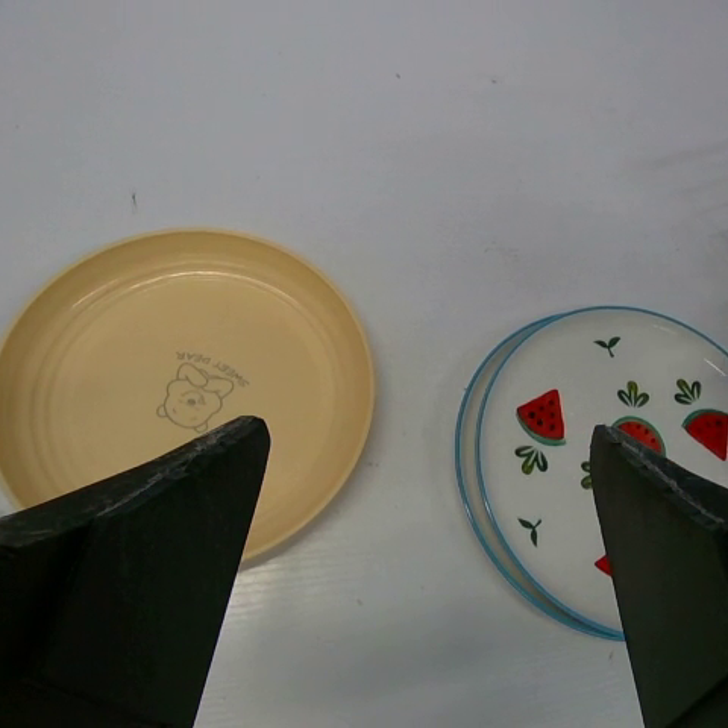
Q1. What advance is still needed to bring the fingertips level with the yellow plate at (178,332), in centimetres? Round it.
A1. approximately 15 cm

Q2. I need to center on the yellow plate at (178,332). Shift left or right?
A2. left

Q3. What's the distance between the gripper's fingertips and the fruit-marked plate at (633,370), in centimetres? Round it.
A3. approximately 27 cm

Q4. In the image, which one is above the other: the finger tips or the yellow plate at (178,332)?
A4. the yellow plate at (178,332)

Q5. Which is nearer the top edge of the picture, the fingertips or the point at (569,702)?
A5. the fingertips

